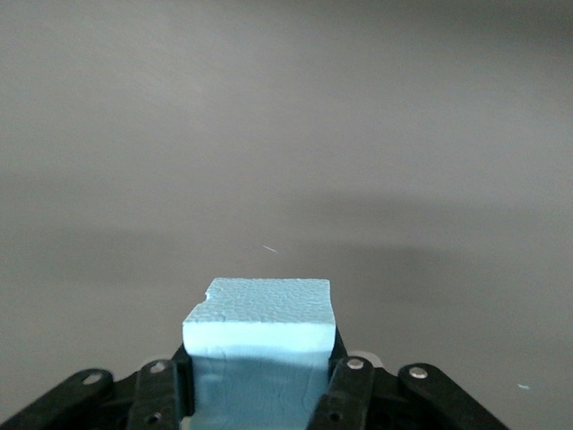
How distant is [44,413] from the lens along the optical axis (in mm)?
92

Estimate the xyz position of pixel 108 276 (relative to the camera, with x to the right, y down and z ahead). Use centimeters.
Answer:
(-23.1, 7.3, 44.1)

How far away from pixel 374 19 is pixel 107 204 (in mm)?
367

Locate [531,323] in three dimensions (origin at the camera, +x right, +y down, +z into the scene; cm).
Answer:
(32.0, 13.9, 45.5)

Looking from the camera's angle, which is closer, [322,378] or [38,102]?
[322,378]

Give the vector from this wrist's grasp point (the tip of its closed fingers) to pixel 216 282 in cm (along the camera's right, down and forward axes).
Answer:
(-2.5, -3.1, 0.3)

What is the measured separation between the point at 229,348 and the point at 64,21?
413 millimetres

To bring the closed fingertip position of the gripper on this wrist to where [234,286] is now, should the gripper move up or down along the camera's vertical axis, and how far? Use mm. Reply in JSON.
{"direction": "up", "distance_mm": 31}

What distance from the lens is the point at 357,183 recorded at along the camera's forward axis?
40.7 cm

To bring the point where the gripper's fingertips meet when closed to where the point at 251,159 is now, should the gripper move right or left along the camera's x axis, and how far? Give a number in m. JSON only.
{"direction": "left", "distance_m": 0.034}

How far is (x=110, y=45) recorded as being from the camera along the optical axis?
14.56 inches

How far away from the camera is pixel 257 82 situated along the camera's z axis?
379mm

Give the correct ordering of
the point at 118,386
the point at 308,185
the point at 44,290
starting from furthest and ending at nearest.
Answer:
the point at 44,290 > the point at 308,185 > the point at 118,386

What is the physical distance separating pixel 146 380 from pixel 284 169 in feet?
1.038

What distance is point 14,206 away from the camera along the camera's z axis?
41.8cm

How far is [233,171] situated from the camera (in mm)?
404

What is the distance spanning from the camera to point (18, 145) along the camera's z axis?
399 mm

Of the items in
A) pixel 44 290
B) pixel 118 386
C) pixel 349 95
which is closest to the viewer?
pixel 118 386

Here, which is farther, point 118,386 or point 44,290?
point 44,290

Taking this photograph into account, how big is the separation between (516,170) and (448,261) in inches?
5.16

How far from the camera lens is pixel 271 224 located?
16.57 inches

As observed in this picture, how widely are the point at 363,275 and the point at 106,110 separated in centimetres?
35.9

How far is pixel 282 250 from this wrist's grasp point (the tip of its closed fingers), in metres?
0.266

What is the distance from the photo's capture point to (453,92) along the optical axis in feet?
1.243

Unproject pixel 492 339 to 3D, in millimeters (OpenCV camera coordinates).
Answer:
(273, 161, 461)

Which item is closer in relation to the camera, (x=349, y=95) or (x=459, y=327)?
(x=349, y=95)

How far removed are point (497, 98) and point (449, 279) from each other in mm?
219
